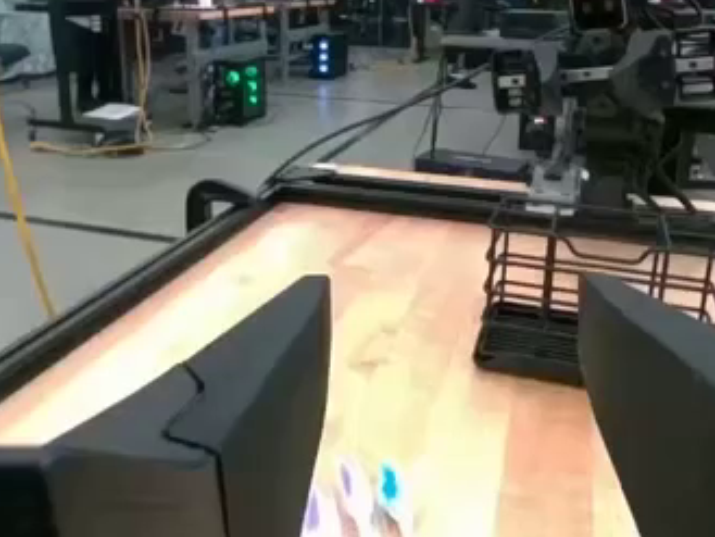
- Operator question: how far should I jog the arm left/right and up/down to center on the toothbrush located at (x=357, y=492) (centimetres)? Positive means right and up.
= (-2.4, -21.1)
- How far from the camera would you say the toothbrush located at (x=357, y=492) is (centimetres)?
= 34.8
